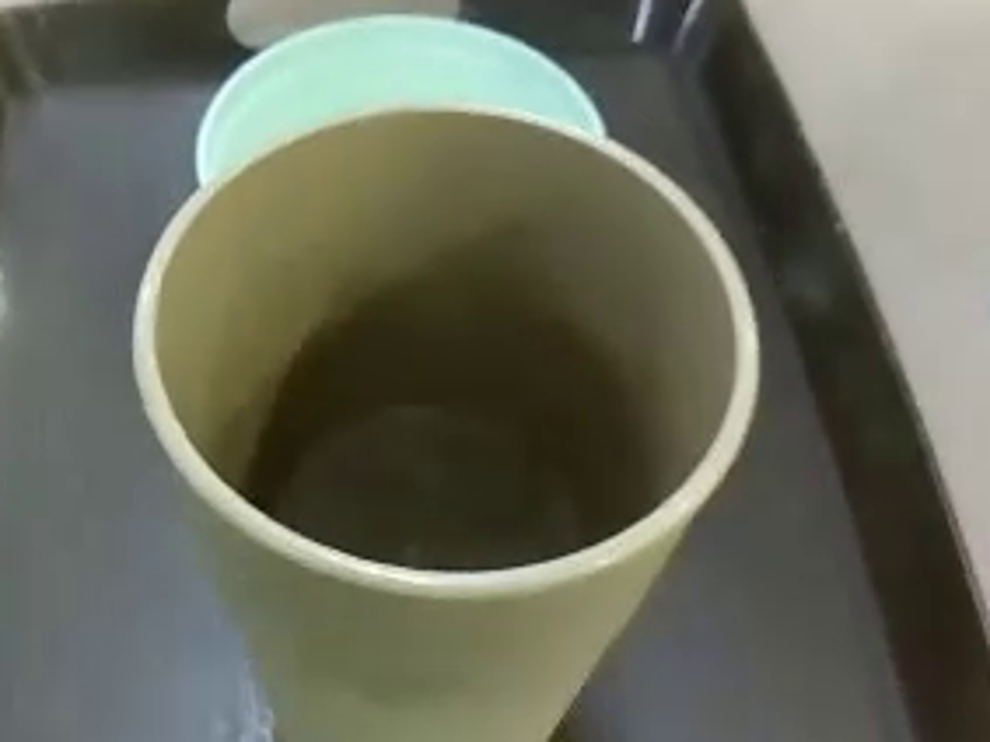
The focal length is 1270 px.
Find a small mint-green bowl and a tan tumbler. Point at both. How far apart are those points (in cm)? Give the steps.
Small mint-green bowl: pixel (344, 68), depth ≈ 36.9 cm
Tan tumbler: pixel (446, 341), depth ≈ 24.0 cm
Gap across the image ≈ 10.2 cm
Depth gap = 36.9 - 24.0 = 12.9 cm
Straight-line distance = √(gap across the image² + depth gap²) = √(10.2² + 12.9²) = 16.4 cm
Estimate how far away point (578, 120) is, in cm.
34.9
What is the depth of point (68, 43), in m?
0.431
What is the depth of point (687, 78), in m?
0.432
